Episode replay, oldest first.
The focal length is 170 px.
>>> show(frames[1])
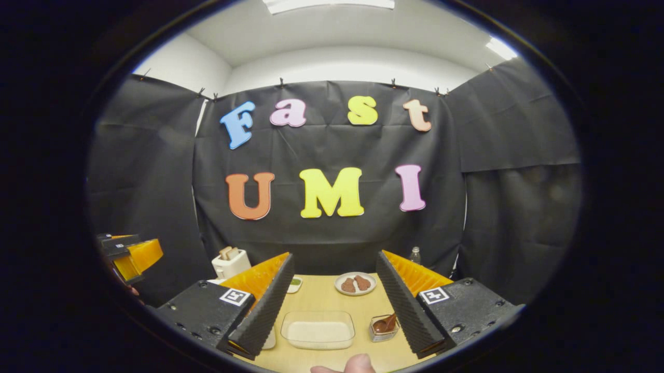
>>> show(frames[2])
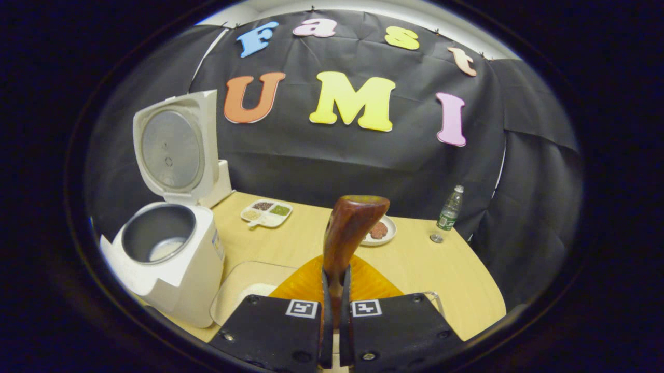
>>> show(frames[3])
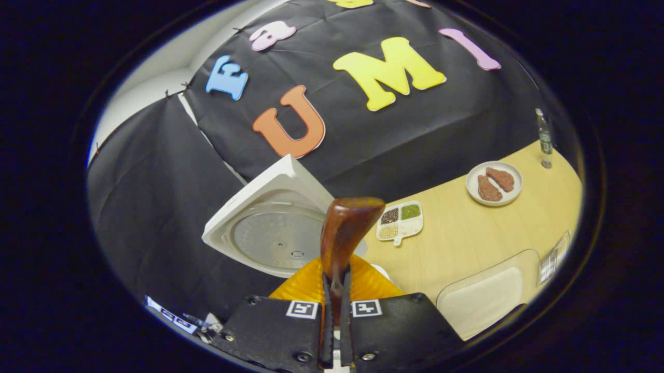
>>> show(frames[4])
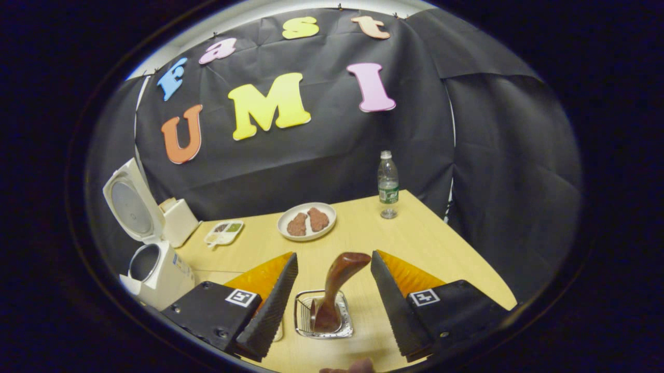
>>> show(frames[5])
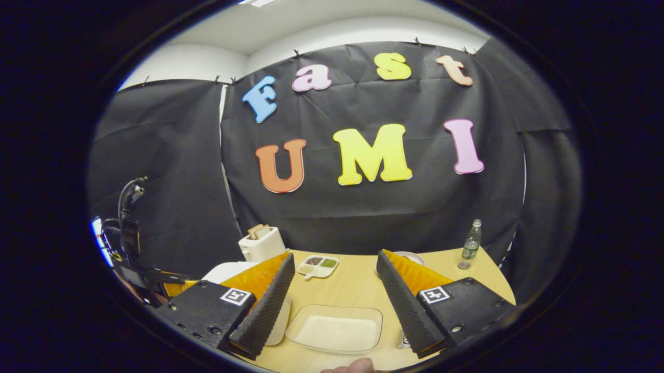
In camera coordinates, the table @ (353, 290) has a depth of 464 mm.
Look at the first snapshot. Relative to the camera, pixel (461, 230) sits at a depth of 862 mm.
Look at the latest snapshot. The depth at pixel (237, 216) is 932 mm.
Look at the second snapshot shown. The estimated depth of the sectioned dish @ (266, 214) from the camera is 518 mm.
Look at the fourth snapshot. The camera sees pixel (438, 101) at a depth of 602 mm.
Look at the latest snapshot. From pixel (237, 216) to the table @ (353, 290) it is 850 mm.
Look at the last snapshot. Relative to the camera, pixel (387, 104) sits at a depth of 695 mm.
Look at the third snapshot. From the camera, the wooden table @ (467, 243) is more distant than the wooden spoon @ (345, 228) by 205 mm.
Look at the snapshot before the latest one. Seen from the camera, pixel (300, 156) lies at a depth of 670 mm.
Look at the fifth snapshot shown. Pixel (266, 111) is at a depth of 823 mm.
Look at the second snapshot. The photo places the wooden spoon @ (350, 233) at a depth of 91 mm.
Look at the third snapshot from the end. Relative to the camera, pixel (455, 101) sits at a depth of 400 mm.
